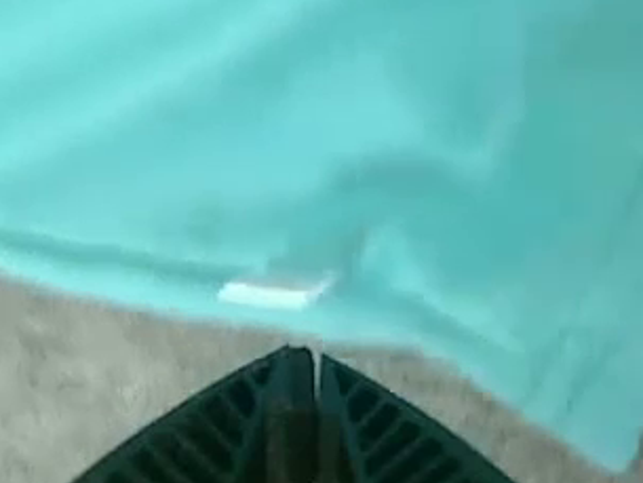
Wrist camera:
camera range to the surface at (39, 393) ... 204 millimetres
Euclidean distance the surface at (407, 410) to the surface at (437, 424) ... 5 millimetres
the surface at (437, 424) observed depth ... 113 millimetres
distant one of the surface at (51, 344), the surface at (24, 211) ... the surface at (51, 344)
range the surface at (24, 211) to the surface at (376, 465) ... 90 millimetres
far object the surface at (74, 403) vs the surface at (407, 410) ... the surface at (74, 403)
